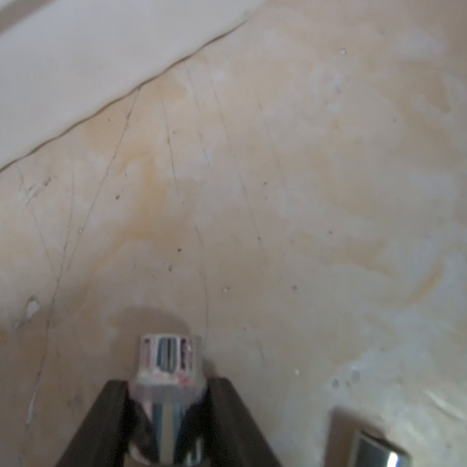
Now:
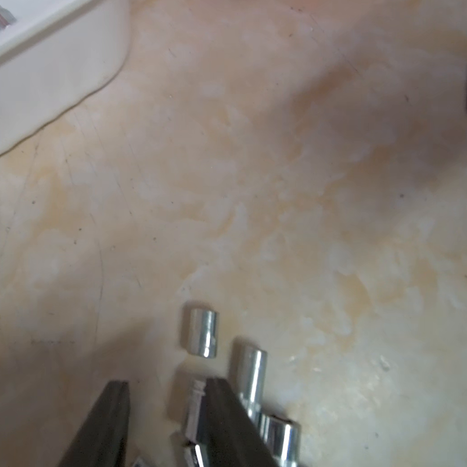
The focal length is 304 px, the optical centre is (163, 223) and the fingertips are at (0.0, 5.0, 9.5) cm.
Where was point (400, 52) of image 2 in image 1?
out of view
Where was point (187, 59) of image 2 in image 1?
out of view
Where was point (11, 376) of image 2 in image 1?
[66, 445]
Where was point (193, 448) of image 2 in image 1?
out of view
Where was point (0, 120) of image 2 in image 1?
[87, 73]
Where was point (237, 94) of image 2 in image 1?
out of view
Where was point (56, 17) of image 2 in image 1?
out of view
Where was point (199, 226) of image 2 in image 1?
[375, 281]
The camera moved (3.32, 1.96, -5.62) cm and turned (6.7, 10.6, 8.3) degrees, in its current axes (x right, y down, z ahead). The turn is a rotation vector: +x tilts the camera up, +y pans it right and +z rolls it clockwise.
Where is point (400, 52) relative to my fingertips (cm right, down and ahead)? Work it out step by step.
Match in image 1: out of view, so can't triangulate
Depth ≈ 19.6 cm
Right of the camera ≈ 15.3 cm
Down from the camera ≈ -10.4 cm
Offset = (right, down, depth) - fingertips = (15.3, -10.4, 19.6) - (0.0, 5.0, 9.5) = (15.3, -15.4, 10.1) cm
Between the fingers? no
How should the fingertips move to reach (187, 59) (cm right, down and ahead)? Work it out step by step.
Match in image 1: out of view, so can't triangulate
Depth ≈ 19.9 cm
Right of the camera ≈ 1.6 cm
Down from the camera ≈ -10.1 cm
Offset = (right, down, depth) - fingertips = (1.6, -10.1, 19.9) - (0.0, 5.0, 9.5) = (1.6, -15.1, 10.4) cm
Between the fingers? no
